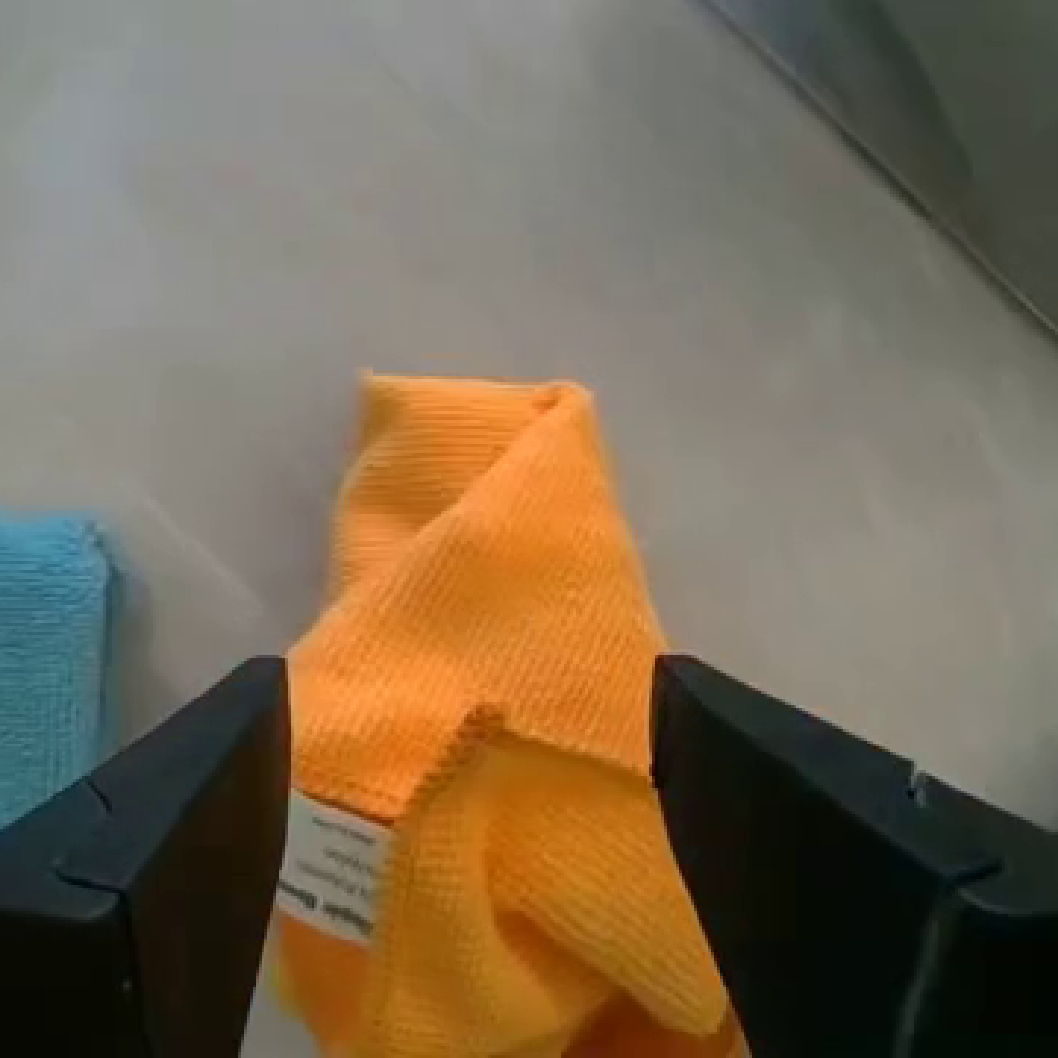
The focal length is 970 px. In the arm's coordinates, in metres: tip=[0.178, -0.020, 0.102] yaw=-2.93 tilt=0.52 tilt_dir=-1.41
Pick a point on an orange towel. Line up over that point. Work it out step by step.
Orange towel: at (483, 706)
Spot straight below the gripper: (445, 698)
Offset right in the image ≈ 0.007 m
Offset up in the image ≈ -0.001 m
Image right, in the arm's axes = (cos(yaw), sin(yaw)) = (cos(-2.93), sin(-2.93)) = (-0.978, -0.210)
Image up, in the arm's axes = (-sin(yaw), cos(yaw)) = (0.210, -0.978)
Move = offset right · image right + offset up · image up = 0.007 · (-0.978, -0.210) + (-0.001) · (0.210, -0.978) = (-0.007, 0.000) m
Goal = tip + move = (0.178, -0.020) + (-0.007, 0.000) = (0.171, -0.020) m
Length of the move = √((-0.007)² + 0.000²) = 0.007 m
Already lined up (within 0.02 m)? 0.007 < 0.02, so yes
